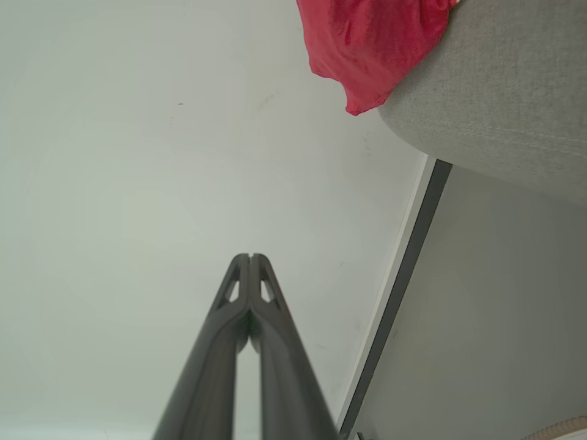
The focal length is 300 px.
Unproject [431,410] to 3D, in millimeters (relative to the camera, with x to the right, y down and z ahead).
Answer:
(321, 446, 700)

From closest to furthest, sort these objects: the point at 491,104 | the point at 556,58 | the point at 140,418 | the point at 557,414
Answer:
the point at 556,58, the point at 491,104, the point at 557,414, the point at 140,418

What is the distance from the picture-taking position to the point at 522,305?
53.9cm

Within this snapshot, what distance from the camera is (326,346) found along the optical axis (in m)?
0.875

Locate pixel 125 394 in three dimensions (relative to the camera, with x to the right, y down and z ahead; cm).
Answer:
(-50.7, 52.8, 80.1)

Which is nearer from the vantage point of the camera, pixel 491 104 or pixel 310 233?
pixel 491 104

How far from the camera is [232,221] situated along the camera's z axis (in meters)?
0.673

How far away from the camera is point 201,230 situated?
2.180 feet

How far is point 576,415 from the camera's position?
42.3cm

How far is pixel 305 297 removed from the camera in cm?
79.5

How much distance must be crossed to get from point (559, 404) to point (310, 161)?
57.9 cm

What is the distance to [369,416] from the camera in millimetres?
940

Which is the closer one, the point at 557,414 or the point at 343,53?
the point at 343,53

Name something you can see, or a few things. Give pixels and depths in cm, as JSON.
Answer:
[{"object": "seat", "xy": [524, 103], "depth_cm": 19.3}, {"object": "clothing", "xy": [372, 43], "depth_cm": 23.9}]

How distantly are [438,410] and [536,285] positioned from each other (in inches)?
14.52

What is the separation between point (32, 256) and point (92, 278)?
140 millimetres

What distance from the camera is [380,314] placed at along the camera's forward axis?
2.810 feet

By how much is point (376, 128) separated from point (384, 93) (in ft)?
1.238
